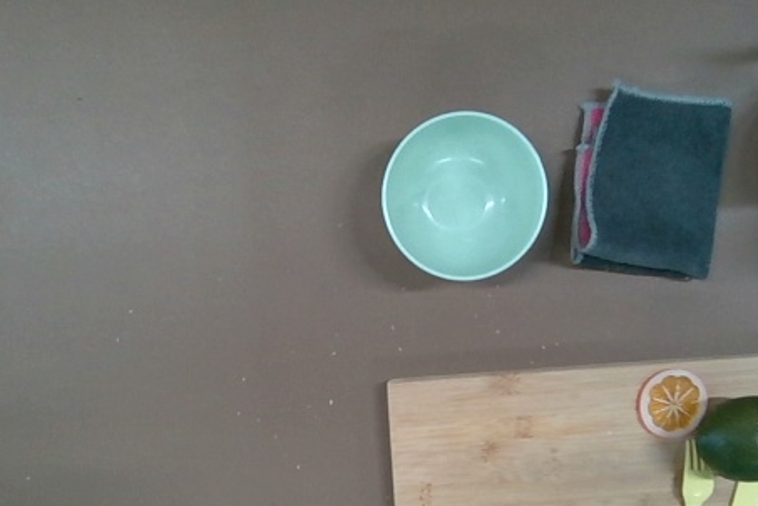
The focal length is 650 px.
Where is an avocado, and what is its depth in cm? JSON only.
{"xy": [757, 438], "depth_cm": 47.8}
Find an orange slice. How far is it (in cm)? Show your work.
Position in the image: (673, 404)
Edge pixels: (636, 403), (706, 403)
Apparent size = 706 - 636 = 70 px
True size ≈ 5.9 cm
Depth = focal length × true size / apparent size = 650 × 5.9 / 70 = 54.8 cm
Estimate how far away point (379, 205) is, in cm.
52.0
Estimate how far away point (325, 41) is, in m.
0.50
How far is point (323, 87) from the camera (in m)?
0.51
